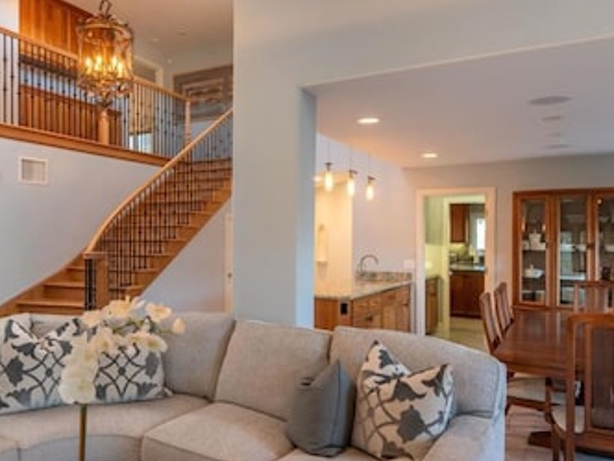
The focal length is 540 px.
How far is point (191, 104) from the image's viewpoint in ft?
31.4

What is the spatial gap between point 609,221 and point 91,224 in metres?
5.81

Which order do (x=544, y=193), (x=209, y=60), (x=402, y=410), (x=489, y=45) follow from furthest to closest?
1. (x=209, y=60)
2. (x=544, y=193)
3. (x=489, y=45)
4. (x=402, y=410)

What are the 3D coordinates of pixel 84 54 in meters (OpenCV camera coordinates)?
(-1.90, -1.49, 4.37)

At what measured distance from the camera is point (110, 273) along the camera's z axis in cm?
582

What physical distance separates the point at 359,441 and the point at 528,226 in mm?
4796

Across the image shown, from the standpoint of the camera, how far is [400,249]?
23.7ft

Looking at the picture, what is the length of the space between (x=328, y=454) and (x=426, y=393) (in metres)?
0.49

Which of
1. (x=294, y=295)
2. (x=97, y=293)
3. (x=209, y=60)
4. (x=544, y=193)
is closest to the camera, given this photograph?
(x=294, y=295)

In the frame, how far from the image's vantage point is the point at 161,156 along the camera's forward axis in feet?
25.6

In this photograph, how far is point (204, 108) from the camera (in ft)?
31.4

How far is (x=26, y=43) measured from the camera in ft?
19.4

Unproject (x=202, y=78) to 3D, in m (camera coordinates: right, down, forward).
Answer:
(-1.94, -2.76, 9.71)

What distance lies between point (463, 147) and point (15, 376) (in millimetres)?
4512

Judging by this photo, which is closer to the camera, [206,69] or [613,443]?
[613,443]

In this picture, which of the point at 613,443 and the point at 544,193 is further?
the point at 544,193

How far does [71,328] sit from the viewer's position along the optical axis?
2941 mm

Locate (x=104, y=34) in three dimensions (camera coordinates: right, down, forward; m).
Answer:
(-1.68, -1.63, 4.29)

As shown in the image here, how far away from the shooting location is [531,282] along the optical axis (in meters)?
6.64

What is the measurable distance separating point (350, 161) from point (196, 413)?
14.6 ft

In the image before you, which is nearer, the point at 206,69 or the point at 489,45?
the point at 489,45

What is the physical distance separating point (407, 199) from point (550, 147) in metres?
1.86

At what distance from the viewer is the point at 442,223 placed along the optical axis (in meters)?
8.92
